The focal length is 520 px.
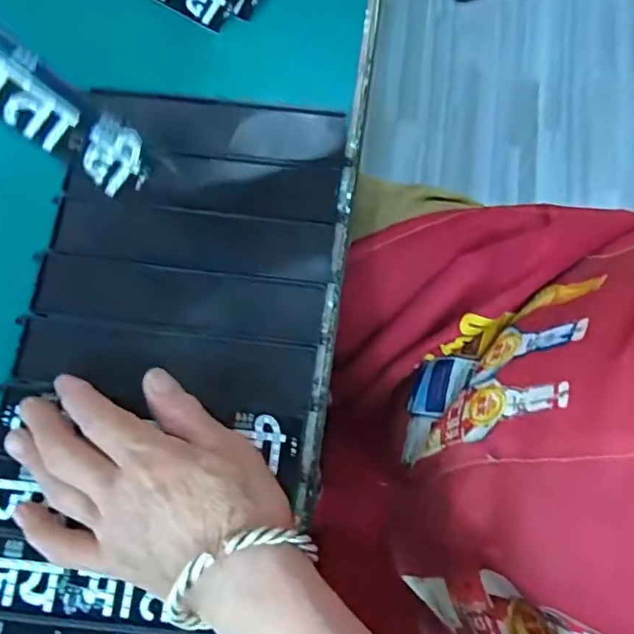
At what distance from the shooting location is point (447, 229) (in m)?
0.370

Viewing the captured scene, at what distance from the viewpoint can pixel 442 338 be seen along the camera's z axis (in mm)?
350

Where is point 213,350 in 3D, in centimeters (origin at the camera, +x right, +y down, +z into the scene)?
(-6.1, 2.0, 30.7)

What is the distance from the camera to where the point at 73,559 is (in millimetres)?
256

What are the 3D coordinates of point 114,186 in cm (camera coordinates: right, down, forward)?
(-10.9, -7.0, 28.1)

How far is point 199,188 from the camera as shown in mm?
334

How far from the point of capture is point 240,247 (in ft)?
1.070

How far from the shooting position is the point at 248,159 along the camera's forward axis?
0.337 m

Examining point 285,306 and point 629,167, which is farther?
point 629,167

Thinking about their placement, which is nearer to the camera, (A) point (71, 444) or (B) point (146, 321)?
(A) point (71, 444)

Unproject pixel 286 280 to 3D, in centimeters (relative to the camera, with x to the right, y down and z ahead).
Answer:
(-1.9, -2.2, 32.0)

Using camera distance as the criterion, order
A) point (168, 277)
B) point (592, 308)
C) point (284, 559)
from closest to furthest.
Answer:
1. point (284, 559)
2. point (592, 308)
3. point (168, 277)

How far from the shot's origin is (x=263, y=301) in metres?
0.316

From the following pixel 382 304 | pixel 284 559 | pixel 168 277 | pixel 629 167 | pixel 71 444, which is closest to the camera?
pixel 284 559

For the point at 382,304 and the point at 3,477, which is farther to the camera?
the point at 382,304

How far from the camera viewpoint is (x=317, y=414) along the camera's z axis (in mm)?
301

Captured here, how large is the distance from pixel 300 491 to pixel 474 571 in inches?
4.24

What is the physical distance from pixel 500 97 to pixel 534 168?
0.209 metres

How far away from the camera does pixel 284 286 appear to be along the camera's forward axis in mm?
319

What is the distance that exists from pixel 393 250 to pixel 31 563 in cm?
28.9

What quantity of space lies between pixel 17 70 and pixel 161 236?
0.369 ft

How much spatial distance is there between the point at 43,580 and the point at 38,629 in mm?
23

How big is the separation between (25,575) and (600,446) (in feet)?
0.974
